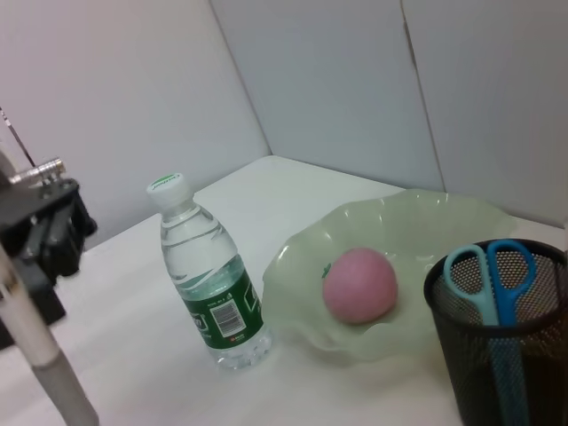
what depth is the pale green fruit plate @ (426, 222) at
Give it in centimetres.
52.2

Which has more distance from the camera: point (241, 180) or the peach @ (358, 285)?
point (241, 180)

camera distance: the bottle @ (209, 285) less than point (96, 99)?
yep

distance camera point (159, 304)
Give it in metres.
0.620

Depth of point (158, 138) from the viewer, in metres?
0.874

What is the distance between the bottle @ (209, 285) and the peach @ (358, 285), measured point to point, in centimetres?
12.2

